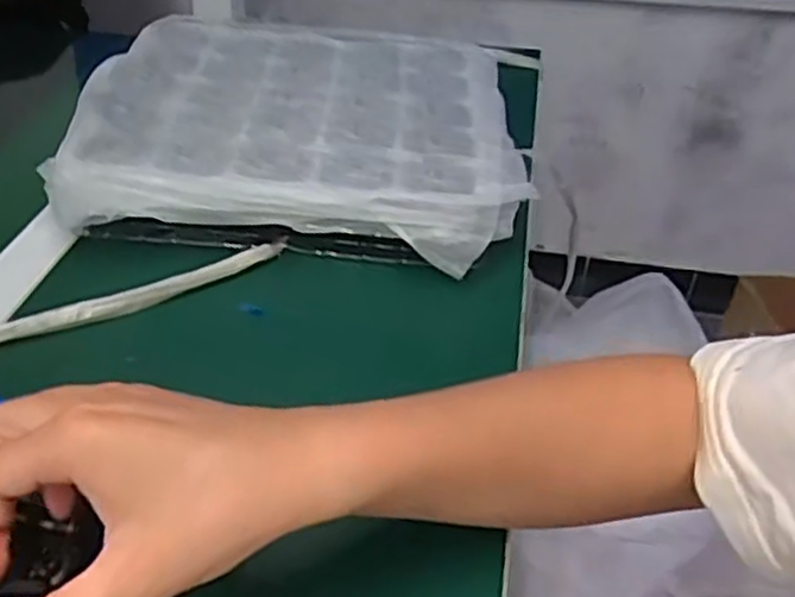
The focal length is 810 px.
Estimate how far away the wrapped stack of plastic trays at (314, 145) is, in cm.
58.1
